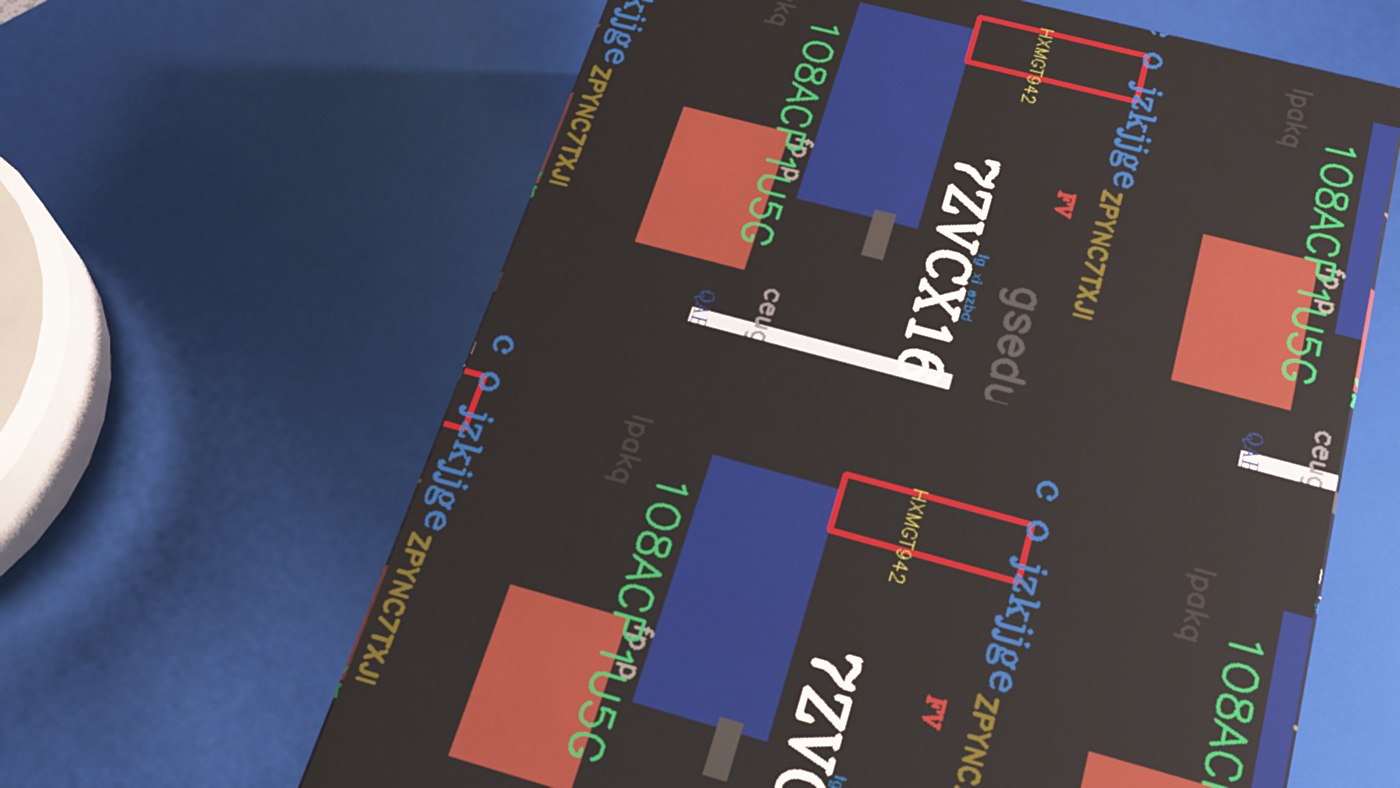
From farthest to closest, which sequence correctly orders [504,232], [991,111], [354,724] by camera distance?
[504,232]
[991,111]
[354,724]

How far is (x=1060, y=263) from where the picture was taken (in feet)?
1.134

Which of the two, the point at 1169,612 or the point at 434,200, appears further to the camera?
the point at 434,200

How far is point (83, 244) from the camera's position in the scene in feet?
1.386

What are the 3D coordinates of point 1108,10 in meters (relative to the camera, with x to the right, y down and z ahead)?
(0.099, -0.093, 0.442)

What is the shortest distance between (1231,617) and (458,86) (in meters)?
0.223

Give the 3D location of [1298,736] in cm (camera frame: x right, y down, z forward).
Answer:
(12.0, 6.9, 36.9)

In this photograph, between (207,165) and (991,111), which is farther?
(207,165)

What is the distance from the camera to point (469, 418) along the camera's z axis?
33.5cm

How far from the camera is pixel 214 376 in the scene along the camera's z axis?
408mm

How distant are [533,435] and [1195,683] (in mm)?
124

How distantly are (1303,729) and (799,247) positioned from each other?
14.2 cm

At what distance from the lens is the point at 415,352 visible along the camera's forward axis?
409 mm

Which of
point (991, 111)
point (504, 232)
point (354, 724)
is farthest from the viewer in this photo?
point (504, 232)

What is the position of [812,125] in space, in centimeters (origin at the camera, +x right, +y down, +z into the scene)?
(2.2, -5.3, 35.9)

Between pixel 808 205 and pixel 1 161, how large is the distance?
0.582 ft

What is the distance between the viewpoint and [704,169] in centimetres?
35.6

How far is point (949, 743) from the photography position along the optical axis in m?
0.309

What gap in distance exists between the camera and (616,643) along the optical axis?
31.7 cm

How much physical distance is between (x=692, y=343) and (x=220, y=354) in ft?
0.416

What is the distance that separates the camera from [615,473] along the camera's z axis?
0.330m

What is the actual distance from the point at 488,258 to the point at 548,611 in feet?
0.401
